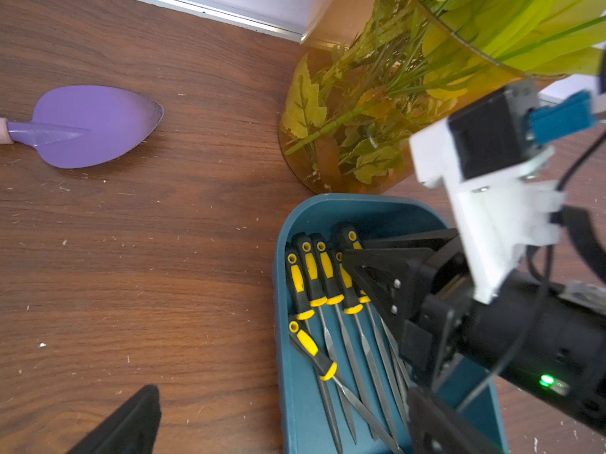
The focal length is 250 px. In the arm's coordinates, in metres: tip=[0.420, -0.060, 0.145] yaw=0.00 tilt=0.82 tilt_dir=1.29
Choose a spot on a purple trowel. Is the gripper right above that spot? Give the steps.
Purple trowel: pixel (91, 122)
Spot straight below the gripper: (234, 358)
Error right in the image ≈ -0.136 m
Error up in the image ≈ 0.183 m
Image right, in the arm's axes = (cos(yaw), sin(yaw)) = (cos(0.00), sin(0.00)) = (1.000, 0.000)
Image up, in the arm's axes = (-sin(yaw), cos(yaw)) = (0.000, 1.000)
Move = error right × image right + error up × image up = -0.136 × (1.000, 0.000) + 0.183 × (0.000, 1.000) = (-0.136, 0.183) m
New position = tip + move = (0.420, -0.060) + (-0.136, 0.183) = (0.284, 0.123) m
Length of the move = √((-0.136)² + 0.183²) = 0.228 m
Lined up (within 0.02 m)? 0.228 ≥ 0.02, so no
